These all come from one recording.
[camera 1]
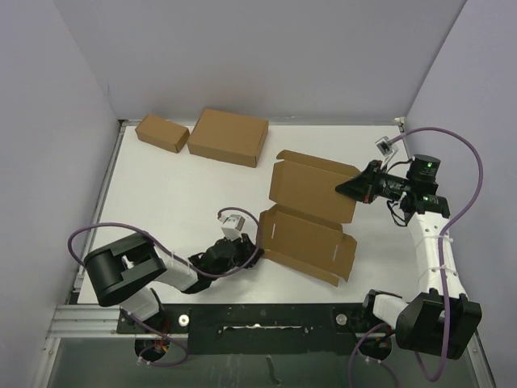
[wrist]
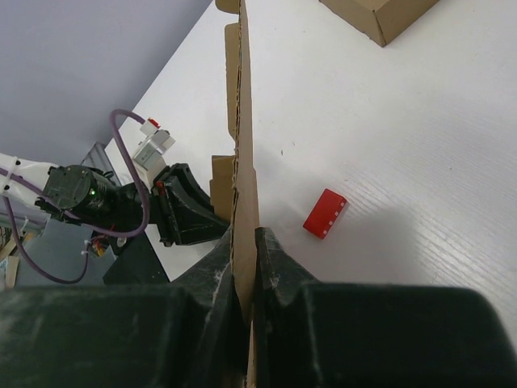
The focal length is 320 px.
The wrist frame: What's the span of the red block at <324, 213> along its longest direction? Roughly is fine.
2 inches
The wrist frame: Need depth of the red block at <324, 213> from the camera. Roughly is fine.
16 inches
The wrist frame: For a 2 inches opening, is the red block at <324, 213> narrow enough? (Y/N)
Y
